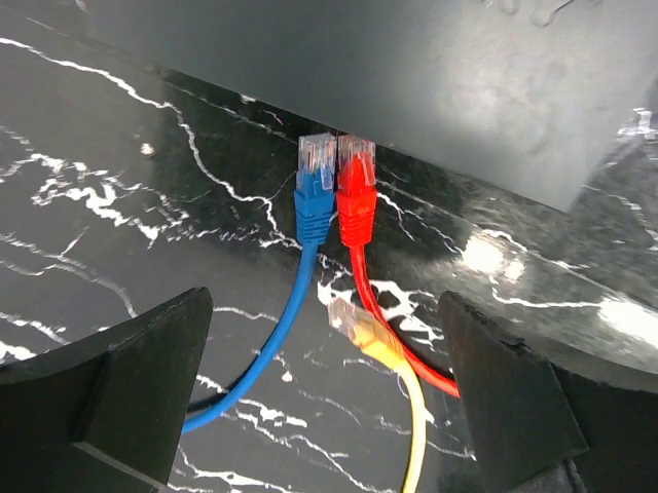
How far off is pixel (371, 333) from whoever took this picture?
I'd say 16.2 centimetres.

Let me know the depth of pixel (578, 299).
16.7 centimetres, roughly.

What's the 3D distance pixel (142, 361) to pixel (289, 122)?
Roughly 9.6 centimetres in a straight line.

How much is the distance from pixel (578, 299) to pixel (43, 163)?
~23.3 centimetres

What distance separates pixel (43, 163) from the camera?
It's 16.7 centimetres away.

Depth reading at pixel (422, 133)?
Pixel (422, 133) sits about 12.1 centimetres away.

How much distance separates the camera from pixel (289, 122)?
14.8 centimetres.

